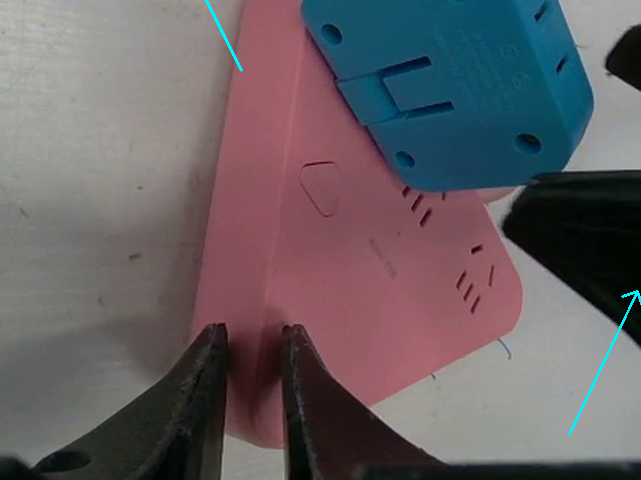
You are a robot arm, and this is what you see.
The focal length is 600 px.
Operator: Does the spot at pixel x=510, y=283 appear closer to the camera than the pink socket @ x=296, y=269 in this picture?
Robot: no
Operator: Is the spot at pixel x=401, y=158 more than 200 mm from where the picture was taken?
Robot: no
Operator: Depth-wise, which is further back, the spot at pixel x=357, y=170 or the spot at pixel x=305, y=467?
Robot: spot at pixel x=357, y=170
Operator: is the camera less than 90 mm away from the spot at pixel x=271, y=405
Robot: no
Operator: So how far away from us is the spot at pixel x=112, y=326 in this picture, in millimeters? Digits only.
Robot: 169
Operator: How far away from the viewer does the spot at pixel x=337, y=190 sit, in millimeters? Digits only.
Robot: 160
